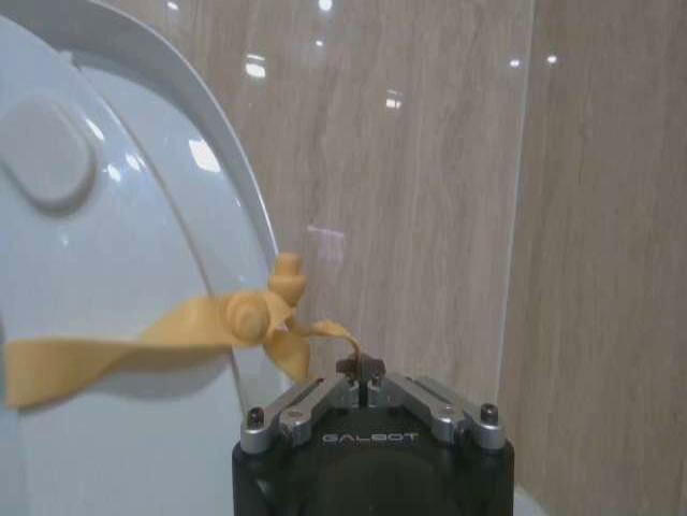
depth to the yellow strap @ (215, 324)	0.139 m
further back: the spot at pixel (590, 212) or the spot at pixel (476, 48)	the spot at pixel (476, 48)
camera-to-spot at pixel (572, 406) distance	0.388 m
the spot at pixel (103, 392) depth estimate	0.129 m
